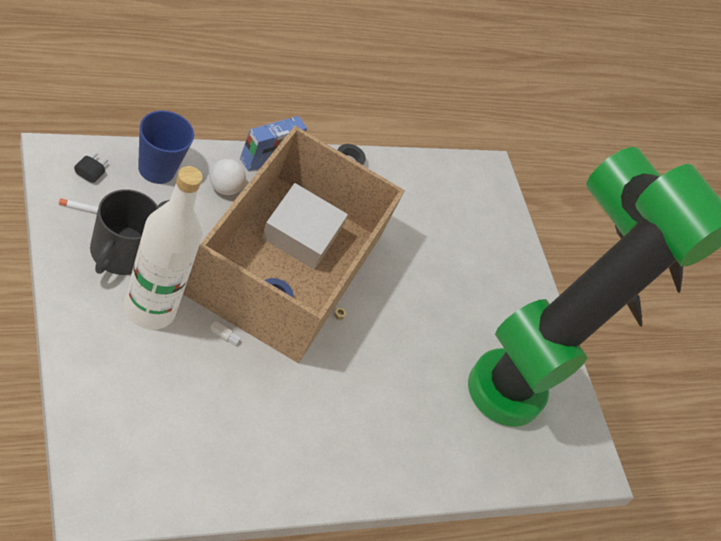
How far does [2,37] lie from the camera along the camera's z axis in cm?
321.8

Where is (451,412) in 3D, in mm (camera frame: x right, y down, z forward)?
(136, 212, 1789)

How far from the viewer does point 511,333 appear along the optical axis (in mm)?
1714

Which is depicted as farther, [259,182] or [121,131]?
[121,131]

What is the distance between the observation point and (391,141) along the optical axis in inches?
135.54

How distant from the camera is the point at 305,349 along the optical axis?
5.661 feet

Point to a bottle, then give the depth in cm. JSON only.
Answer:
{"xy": [165, 256], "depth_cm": 157.6}

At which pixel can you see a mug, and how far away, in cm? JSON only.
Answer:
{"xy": [122, 221], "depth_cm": 178.7}

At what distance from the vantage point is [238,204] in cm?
174.6

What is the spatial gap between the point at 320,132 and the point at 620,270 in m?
1.860

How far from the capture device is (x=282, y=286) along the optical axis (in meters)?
1.800

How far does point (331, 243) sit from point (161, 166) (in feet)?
0.943

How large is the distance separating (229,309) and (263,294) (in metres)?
0.082

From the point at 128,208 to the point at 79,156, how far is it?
0.512 ft

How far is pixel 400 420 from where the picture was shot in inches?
68.97

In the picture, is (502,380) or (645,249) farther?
(502,380)

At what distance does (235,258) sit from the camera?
1.828 m

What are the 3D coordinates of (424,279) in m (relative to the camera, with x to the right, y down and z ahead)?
(0.103, 0.015, 1.924)

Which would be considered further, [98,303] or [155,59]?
[155,59]
